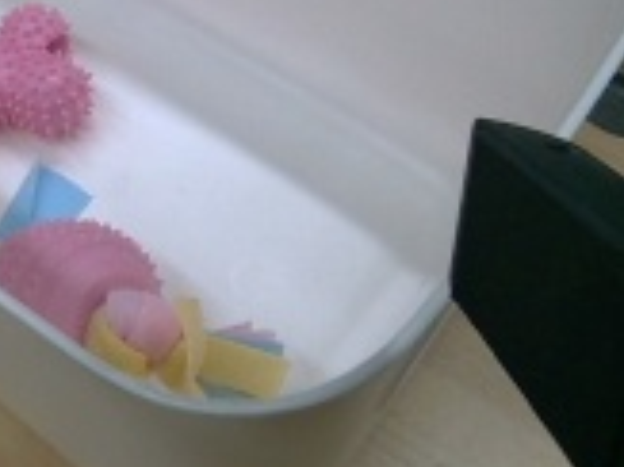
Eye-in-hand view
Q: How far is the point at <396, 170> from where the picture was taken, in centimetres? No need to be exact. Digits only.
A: 31
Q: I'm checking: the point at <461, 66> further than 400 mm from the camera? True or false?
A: False.
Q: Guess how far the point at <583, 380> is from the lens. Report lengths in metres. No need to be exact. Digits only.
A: 0.09
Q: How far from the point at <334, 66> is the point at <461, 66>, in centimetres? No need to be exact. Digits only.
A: 5
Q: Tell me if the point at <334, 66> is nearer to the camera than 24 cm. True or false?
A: False.
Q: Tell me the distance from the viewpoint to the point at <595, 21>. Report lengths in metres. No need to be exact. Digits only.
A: 0.23
